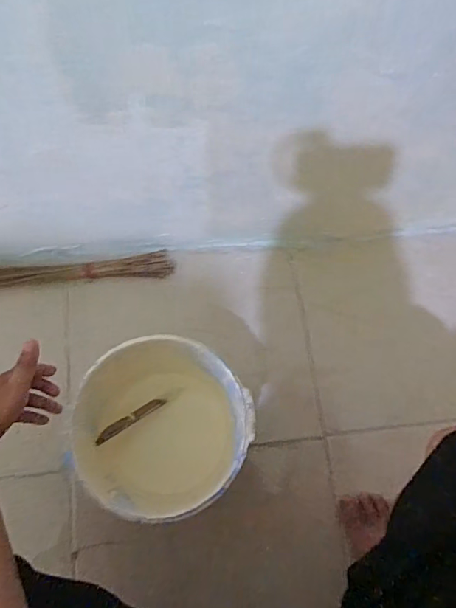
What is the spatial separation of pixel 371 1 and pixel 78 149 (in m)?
0.382

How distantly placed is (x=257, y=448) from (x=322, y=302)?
0.266 metres

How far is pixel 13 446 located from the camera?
0.687 m

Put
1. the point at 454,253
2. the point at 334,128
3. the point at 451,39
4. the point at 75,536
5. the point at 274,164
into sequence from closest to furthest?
the point at 451,39
the point at 334,128
the point at 274,164
the point at 75,536
the point at 454,253

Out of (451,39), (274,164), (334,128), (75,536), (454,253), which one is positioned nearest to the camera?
(451,39)

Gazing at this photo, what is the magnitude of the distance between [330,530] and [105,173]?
2.023ft

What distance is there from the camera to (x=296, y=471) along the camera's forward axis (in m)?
0.735

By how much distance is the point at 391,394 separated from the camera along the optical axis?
0.770 m

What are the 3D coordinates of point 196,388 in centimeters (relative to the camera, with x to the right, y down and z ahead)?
(-4.9, 13.3, 73.1)

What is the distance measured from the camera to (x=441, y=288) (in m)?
0.806

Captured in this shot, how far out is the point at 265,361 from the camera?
30.31 inches

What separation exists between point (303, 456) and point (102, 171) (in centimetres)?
52.2

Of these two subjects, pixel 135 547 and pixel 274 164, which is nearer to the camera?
pixel 274 164

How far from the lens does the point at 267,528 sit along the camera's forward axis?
0.730 m

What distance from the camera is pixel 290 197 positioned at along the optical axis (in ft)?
2.278

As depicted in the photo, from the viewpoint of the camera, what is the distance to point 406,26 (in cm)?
43.3

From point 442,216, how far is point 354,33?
0.442 m

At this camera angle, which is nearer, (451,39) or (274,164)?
(451,39)

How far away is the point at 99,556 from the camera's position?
701mm

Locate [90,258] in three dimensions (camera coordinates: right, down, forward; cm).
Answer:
(-24.2, -8.0, 82.0)

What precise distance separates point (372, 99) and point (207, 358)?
1.170 feet

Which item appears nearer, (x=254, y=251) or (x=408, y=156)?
(x=408, y=156)

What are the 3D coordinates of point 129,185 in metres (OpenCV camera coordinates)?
(-0.139, -0.167, 0.655)
